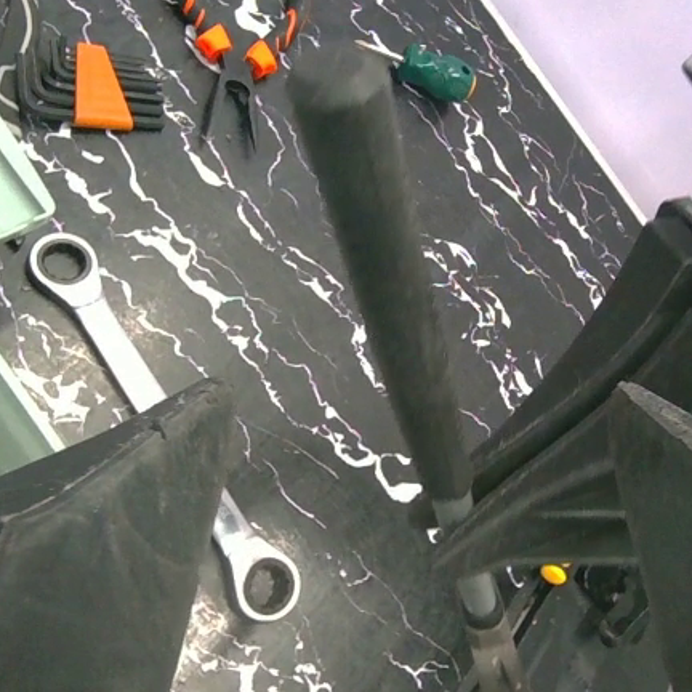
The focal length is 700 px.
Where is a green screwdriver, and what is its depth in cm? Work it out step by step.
Position in the image: (430, 71)
Endpoints: (358, 43), (473, 89)
Apparent size = sqrt((473 - 358)**2 + (89 - 43)**2) = 124 px
True size ~ 9.5 cm
Distance from the camera = focal length * true size / apparent size = 700 * 9.5 / 124 = 53.6 cm
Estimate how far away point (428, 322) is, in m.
0.137
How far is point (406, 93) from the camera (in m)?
0.546
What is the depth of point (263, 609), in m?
0.361
